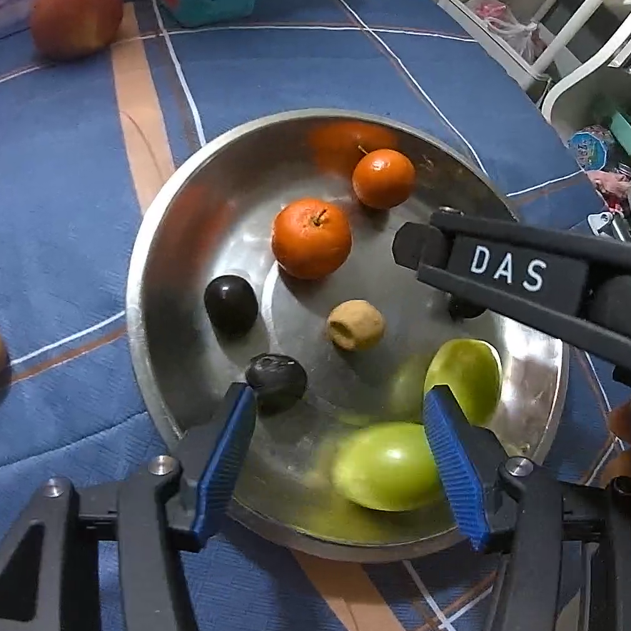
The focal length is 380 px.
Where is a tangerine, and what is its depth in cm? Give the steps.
Location: (313, 241)
Endpoints: (311, 198), (311, 279)
Apparent size = 279 - 198 = 81 px
Actual size ≈ 3.9 cm
Depth = focal length * actual size / apparent size = 380 * 3.9 / 81 = 18.3 cm
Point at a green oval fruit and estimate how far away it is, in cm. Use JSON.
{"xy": [383, 469], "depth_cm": 13.7}
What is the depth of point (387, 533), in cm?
14.0
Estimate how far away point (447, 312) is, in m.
0.223
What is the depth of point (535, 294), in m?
0.065
